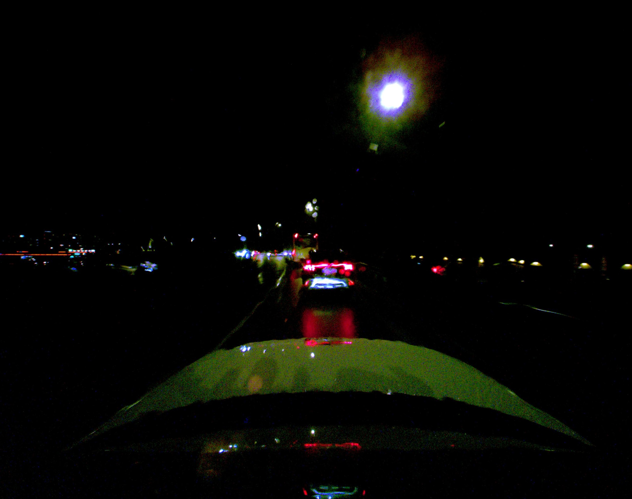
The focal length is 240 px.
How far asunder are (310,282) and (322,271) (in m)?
0.48

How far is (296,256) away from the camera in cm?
2202

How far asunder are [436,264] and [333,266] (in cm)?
457

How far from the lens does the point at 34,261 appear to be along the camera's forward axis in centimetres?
751

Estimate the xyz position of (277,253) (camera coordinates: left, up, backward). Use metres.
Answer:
(10.58, -1.22, -58.17)

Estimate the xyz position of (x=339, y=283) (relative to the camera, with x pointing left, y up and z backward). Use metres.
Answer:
(-0.57, -1.02, -6.99)

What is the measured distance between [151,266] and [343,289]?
1201 cm

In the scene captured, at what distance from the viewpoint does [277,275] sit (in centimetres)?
1436

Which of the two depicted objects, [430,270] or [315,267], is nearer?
[315,267]

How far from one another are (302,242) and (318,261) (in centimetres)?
1518

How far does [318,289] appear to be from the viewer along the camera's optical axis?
274 inches

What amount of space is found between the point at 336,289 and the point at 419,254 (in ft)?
15.6

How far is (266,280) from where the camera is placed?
12.0m

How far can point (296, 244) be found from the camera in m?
22.0

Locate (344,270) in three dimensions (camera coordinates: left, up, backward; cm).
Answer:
(-70, -65, -701)

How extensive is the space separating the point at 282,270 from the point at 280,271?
0.64 meters

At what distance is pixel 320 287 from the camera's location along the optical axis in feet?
22.8

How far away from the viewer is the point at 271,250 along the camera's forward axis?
190 feet

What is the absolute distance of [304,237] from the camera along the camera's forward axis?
22170 millimetres

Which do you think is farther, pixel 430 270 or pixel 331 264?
pixel 430 270
